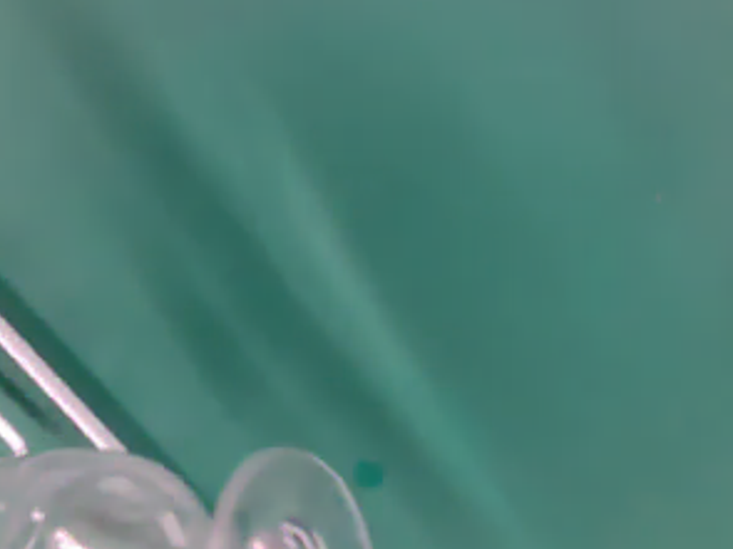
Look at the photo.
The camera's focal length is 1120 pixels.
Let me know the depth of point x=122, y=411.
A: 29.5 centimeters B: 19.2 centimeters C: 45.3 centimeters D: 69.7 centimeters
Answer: C
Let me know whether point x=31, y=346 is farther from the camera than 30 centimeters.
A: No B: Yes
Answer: B
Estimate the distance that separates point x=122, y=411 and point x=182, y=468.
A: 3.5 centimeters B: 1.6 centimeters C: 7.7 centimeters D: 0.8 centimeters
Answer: A
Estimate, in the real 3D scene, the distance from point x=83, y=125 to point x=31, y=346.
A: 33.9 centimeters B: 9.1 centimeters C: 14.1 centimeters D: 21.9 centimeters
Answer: B
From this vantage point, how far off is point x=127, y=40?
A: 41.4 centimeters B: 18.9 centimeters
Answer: A
